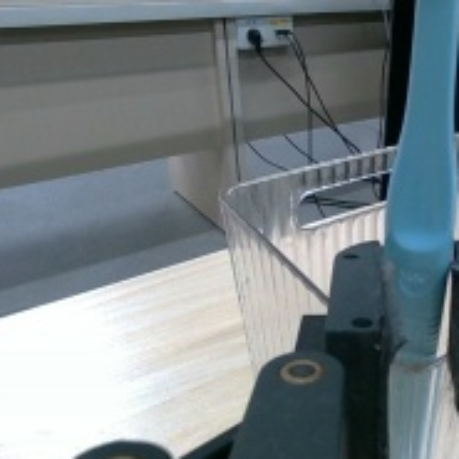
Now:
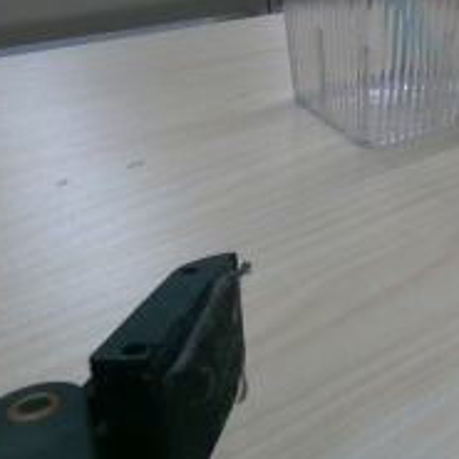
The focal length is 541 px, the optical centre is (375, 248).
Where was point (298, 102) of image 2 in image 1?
out of view
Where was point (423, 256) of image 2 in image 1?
out of view
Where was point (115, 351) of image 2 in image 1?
on the gripper
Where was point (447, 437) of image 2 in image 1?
out of view
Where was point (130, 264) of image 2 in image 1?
out of view
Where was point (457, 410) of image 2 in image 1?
out of view
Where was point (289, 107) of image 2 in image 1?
out of view
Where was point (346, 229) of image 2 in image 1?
out of view
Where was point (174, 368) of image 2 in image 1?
on the gripper
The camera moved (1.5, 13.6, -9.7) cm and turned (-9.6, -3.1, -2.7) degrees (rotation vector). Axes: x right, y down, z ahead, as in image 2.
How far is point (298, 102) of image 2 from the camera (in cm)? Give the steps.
Same point in image 1: out of view, so can't triangulate
Estimated depth ≈ 31.9 cm
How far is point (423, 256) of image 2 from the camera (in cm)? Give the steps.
Same point in image 1: out of view, so can't triangulate
Estimated depth ≈ 20.9 cm
